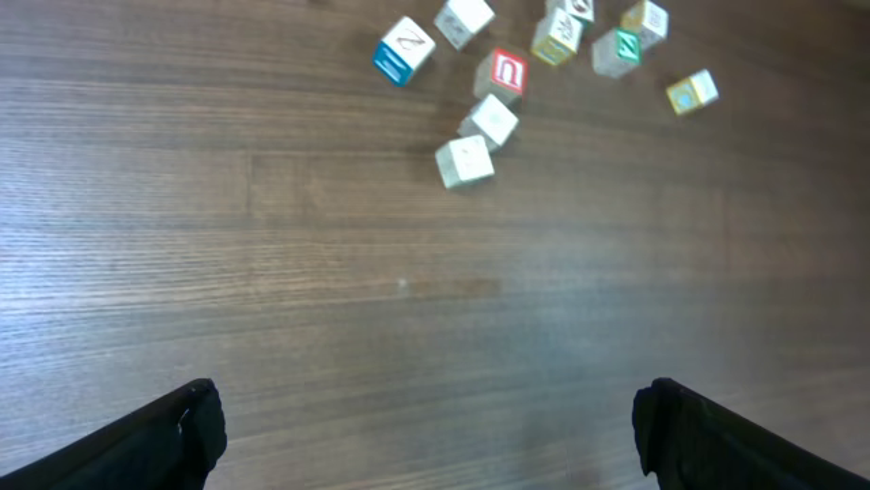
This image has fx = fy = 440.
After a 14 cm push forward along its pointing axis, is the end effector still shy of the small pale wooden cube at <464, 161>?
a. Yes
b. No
a
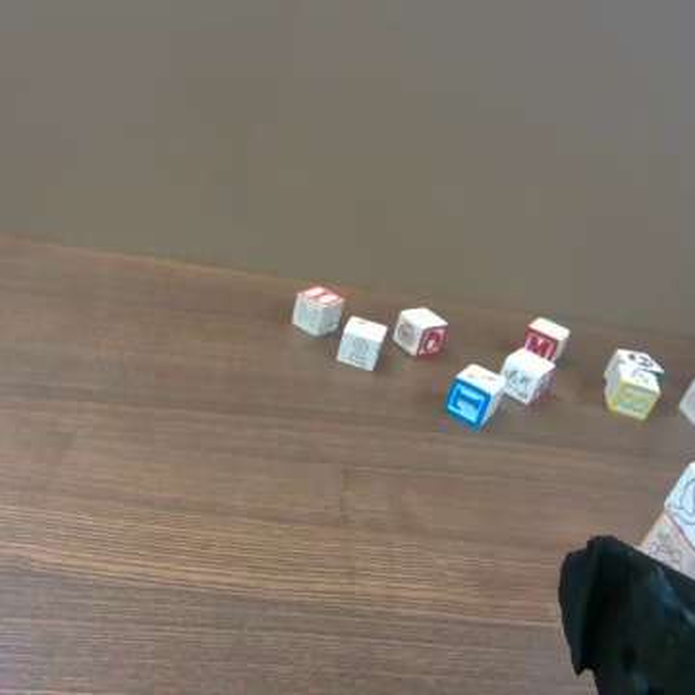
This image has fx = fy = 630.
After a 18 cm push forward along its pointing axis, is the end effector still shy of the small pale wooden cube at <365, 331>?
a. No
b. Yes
b
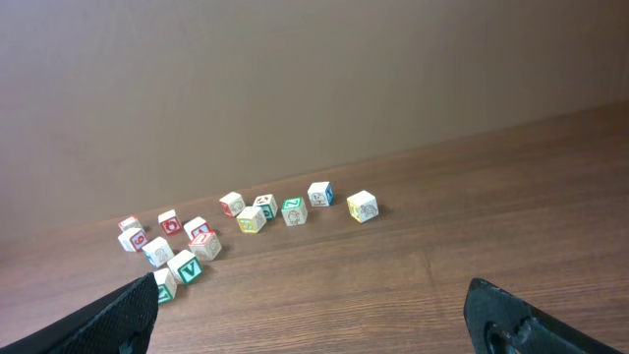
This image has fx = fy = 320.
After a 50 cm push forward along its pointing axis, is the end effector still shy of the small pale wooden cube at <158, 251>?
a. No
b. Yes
a
